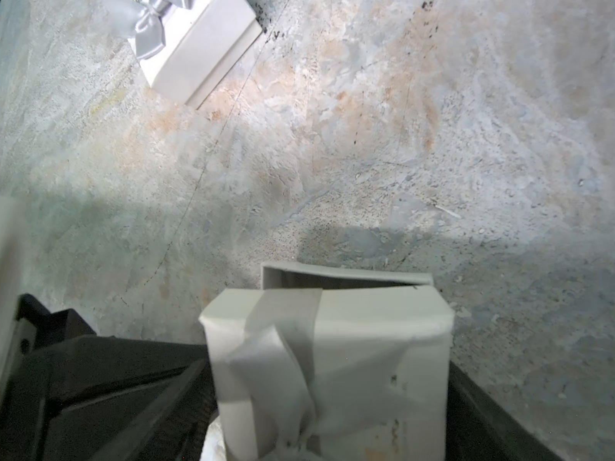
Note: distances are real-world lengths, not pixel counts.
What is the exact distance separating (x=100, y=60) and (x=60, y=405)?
0.297 metres

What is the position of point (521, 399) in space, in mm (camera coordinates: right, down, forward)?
(86, 63, 102)

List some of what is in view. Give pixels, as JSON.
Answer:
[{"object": "ribboned lid", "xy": [358, 326]}]

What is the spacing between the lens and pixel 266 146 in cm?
16.5

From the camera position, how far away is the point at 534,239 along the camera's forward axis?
0.343 ft

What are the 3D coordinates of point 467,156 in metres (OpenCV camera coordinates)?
(0.074, -0.032, 0.118)

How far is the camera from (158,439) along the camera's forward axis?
0.222ft

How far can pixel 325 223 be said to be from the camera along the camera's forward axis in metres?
0.143

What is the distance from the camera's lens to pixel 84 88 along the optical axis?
0.264m

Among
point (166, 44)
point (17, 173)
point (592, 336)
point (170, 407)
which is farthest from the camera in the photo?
point (17, 173)

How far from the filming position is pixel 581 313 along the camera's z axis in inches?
3.80

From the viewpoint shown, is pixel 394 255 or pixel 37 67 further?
pixel 37 67

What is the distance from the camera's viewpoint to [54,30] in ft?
1.005

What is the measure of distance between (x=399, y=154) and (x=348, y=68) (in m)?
0.057

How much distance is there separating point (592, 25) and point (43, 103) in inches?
18.11

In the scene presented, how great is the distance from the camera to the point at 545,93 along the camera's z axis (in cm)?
10.7

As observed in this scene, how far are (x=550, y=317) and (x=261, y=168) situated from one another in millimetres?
156

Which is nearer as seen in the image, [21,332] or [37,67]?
[21,332]
